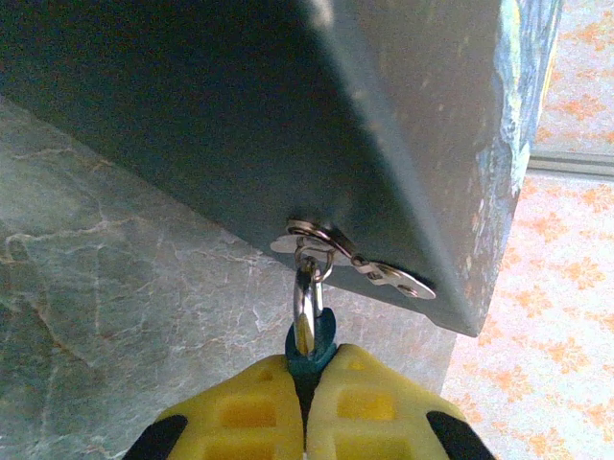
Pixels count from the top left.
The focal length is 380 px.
Range to point [67, 319]? Point [67, 319] sits about 8.7 centimetres away.
Depth to point [260, 175], please. 6.3 centimetres, roughly.
What depth would a depth sensor at the camera report for point [34, 103]? That's 6.8 centimetres.
State how much farther from the camera point [266, 261] is than point [98, 204]. Around 5.7 centimetres deeper.
Where along the depth axis is point [54, 116], counting from the camera? Looks like 7.1 centimetres.
Range to point [571, 186]? Roughly 69.1 centimetres from the viewpoint.
How far is point [54, 116] to point [266, 261]? Around 8.7 centimetres.
